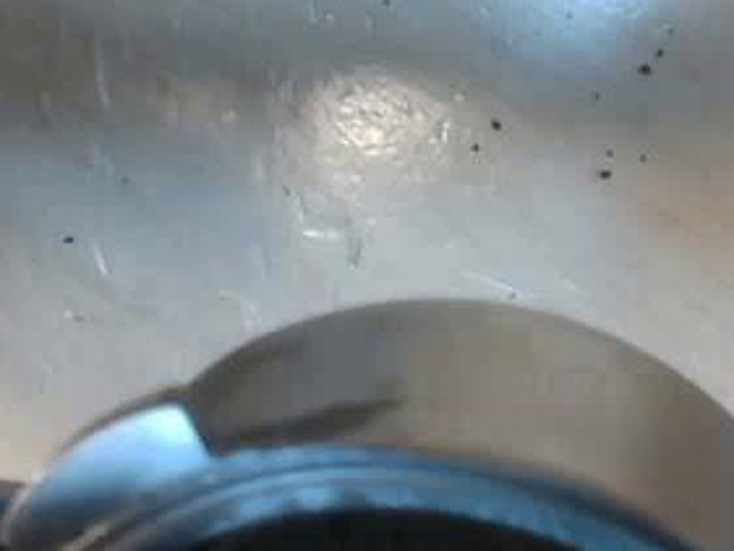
The estimated depth of the point at <419, 45> from the camera is 24.3 centimetres.
The depth of the point at <612, 233> is 24.2 centimetres.
The scene depth at the point at <575, 489> is 9.6 centimetres.
The camera sees the point at <455, 139> at a depth of 24.5 centimetres.
The range from the camera to the point at <677, 534> is 9.6 centimetres.
Measured from the camera, the point at <622, 150> is 23.8 centimetres away.
Measured from the camera, the point at <210, 419> is 10.3 centimetres away.
